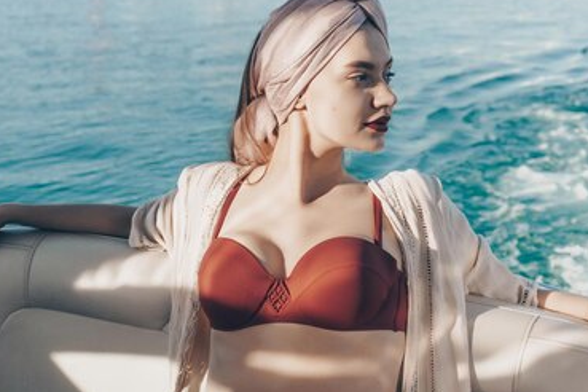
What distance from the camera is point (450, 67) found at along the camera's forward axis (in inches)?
465

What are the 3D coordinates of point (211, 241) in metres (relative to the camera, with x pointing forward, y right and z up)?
(1.69, -0.14, -0.07)

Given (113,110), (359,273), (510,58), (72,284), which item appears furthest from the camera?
(510,58)

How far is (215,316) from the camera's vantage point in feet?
5.29

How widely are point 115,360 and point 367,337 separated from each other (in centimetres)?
58

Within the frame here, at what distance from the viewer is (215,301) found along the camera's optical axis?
160cm

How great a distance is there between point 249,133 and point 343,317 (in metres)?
0.40

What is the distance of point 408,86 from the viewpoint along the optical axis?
35.1 ft

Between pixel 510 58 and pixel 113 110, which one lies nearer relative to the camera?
pixel 113 110

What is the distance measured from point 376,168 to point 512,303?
5435 mm

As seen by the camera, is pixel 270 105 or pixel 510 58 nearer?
pixel 270 105

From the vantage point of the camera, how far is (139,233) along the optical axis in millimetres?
1862

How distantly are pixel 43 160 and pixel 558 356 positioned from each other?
7.45 meters

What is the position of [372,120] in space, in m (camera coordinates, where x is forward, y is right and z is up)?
(1.63, 0.13, 0.12)

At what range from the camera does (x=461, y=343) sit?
1.56 m

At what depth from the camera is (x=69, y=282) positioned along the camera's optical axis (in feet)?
6.40

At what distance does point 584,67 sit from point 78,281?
10084 mm

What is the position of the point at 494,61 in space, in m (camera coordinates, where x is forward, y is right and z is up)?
(11.95, 2.39, 1.60)

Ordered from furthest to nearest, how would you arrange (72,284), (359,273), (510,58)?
1. (510,58)
2. (72,284)
3. (359,273)

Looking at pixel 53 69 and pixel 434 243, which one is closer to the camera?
pixel 434 243

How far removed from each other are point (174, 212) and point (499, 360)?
0.62 m

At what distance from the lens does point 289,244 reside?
5.37 ft

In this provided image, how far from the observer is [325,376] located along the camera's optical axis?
1583mm
